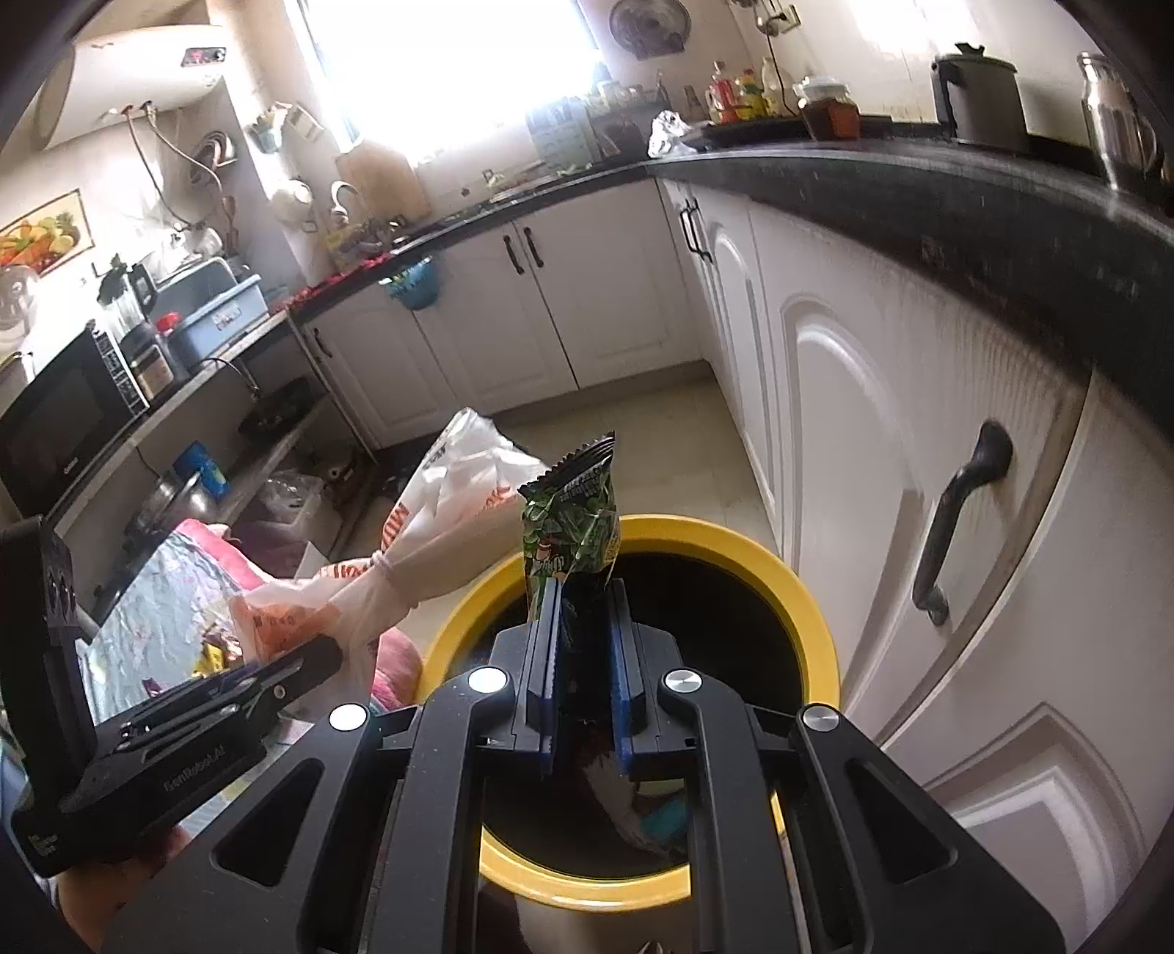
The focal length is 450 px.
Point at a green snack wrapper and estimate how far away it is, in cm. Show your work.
Position in the image: (573, 520)
Opposite edges: (522, 528), (618, 522)
Apparent size = √((618 - 522)² + (528 - 522)²) = 96 px
Physical size ≈ 2.6 cm
Distance from the camera = focal length · physical size / apparent size = 450 · 2.6 / 96 = 12.2 cm
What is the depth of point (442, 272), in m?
1.196
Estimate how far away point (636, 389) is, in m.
1.441
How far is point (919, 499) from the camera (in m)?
0.199
